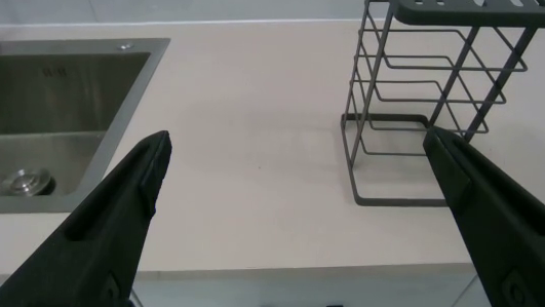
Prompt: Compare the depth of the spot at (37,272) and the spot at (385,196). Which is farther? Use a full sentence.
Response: From the camera's viewpoint, the farther of the spot at (37,272) and the spot at (385,196) is the spot at (385,196).

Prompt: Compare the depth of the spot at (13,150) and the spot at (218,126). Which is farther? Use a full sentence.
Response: From the camera's viewpoint, the farther of the spot at (13,150) and the spot at (218,126) is the spot at (13,150).

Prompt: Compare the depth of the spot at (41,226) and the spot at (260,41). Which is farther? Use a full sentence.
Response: From the camera's viewpoint, the farther of the spot at (41,226) and the spot at (260,41) is the spot at (260,41).

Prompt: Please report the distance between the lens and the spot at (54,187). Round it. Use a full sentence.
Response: The photo places the spot at (54,187) at a depth of 0.59 metres.

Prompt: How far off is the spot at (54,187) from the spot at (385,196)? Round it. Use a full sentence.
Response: The spot at (54,187) lies at a distance from the spot at (385,196) of about 0.56 metres.

